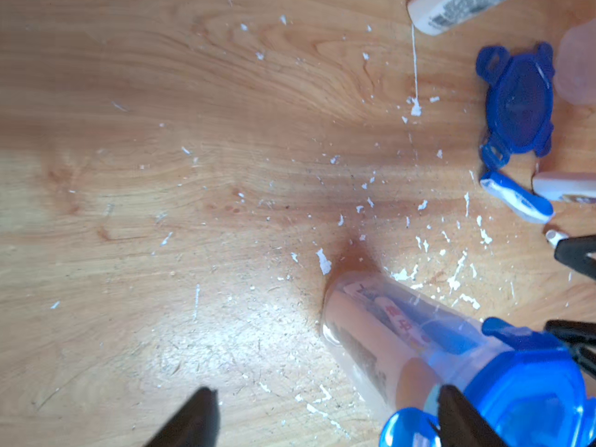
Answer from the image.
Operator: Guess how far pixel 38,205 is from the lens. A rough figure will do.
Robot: 18 centimetres from the camera.
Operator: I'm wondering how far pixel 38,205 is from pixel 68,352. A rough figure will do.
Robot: Straight line: 8 centimetres.
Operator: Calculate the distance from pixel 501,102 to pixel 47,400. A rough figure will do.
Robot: Looks like 39 centimetres.
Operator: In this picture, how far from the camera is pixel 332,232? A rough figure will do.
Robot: 24 centimetres from the camera.
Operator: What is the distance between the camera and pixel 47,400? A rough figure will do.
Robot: Depth: 20 centimetres.
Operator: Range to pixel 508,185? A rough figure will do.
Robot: Its depth is about 27 centimetres.
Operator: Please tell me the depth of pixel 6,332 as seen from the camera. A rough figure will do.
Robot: I'd say 19 centimetres.
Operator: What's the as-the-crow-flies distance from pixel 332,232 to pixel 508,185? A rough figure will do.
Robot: That's roughly 18 centimetres.
